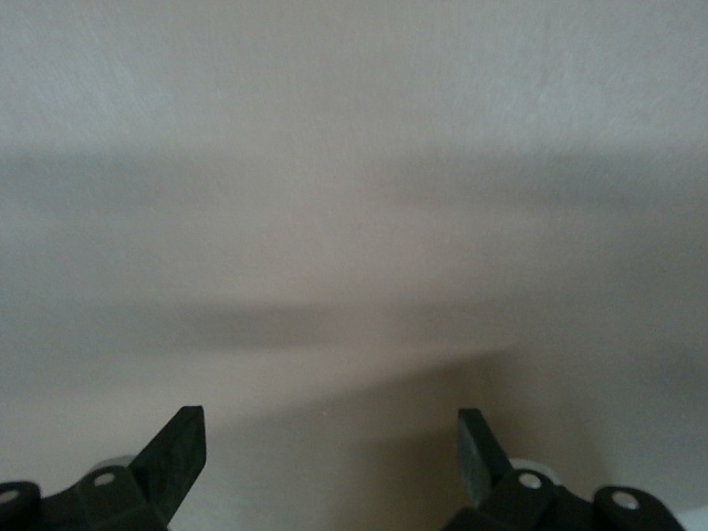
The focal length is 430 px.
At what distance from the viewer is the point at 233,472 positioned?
0.300m

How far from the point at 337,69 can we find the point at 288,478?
27.0 centimetres

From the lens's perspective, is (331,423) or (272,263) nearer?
(272,263)

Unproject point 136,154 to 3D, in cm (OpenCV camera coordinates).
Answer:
(-12.0, -6.3, 23.1)

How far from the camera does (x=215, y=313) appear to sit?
0.262m

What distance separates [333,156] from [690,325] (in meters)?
0.262

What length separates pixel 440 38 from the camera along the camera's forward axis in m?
0.222

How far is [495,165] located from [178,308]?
0.673 feet

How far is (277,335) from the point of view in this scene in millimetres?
269

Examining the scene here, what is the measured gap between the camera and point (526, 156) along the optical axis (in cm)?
24.3

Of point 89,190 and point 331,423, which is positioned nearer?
point 89,190

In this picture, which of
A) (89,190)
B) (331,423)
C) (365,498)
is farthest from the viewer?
(365,498)

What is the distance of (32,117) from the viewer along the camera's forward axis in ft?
0.731

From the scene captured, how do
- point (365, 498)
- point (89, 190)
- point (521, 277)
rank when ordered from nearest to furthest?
point (89, 190) < point (521, 277) < point (365, 498)

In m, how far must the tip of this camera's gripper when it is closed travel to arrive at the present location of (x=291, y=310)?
0.111

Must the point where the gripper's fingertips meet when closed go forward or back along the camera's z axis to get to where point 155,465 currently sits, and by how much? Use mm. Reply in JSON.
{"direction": "back", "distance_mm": 49}

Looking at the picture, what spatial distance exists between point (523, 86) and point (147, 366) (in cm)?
27.8

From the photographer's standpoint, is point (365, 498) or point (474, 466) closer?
point (474, 466)

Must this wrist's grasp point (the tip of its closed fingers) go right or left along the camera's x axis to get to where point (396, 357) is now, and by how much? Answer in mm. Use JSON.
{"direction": "right", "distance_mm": 36}

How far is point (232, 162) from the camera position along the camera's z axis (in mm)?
235

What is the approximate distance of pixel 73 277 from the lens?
250 millimetres

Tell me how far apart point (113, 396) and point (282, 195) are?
0.570 ft

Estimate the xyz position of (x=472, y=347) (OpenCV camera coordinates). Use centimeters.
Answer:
(7.5, 5.1, 28.0)

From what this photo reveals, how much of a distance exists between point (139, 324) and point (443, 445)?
0.717ft

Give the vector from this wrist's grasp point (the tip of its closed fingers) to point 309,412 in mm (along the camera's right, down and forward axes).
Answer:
(-22, 33, 124)

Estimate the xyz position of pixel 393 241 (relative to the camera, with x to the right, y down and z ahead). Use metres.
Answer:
(0.021, -0.017, 0.254)

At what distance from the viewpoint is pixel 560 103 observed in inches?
9.25
